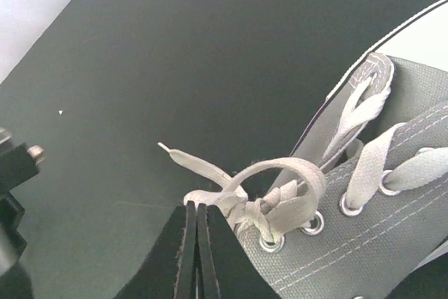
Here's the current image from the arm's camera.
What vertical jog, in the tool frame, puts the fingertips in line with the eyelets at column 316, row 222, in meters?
The TCP, moving up or down in the gripper frame to center on the eyelets at column 316, row 222, needs to go 0.023 m down.

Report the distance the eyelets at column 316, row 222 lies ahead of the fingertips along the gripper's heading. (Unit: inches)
0.9 in ahead.

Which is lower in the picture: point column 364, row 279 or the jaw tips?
In the picture, point column 364, row 279 appears lower than the jaw tips.

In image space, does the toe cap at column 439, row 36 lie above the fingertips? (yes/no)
Yes.

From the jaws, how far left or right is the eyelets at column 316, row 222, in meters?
Estimate: 0.046 m right.

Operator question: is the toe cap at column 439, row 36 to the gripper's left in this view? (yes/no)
no

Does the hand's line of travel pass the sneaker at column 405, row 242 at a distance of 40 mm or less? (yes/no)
no

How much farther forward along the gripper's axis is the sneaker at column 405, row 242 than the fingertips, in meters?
0.017 m forward.

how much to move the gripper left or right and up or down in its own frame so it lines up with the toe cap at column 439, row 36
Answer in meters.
The sideways and vertical offset from the gripper's axis to the toe cap at column 439, row 36 is 0.110 m right and 0.034 m up.

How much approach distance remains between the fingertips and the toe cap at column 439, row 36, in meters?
Close to 0.080 m.

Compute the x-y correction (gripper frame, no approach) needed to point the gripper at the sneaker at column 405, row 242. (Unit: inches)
Move the gripper 3.0 in right and 1.0 in down.

